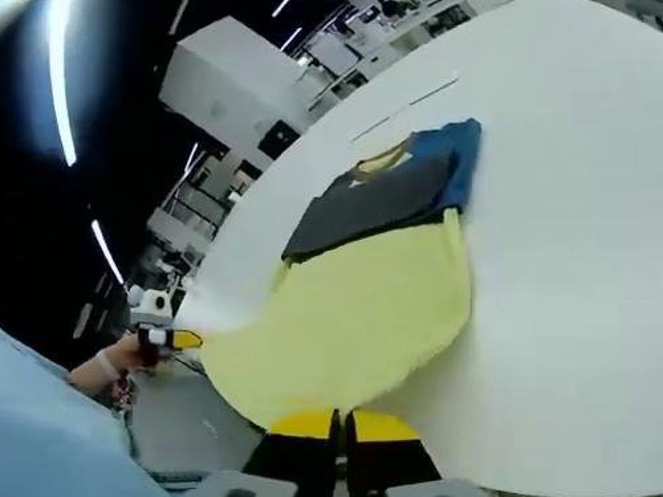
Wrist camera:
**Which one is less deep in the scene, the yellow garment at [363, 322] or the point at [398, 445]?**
point at [398, 445]

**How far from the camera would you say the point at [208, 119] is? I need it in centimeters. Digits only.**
291.0

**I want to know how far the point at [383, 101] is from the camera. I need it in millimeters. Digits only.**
661

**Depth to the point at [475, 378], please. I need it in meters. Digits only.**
0.144

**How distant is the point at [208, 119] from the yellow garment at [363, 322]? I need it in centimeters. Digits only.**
350.6

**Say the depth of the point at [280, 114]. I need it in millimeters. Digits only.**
2613

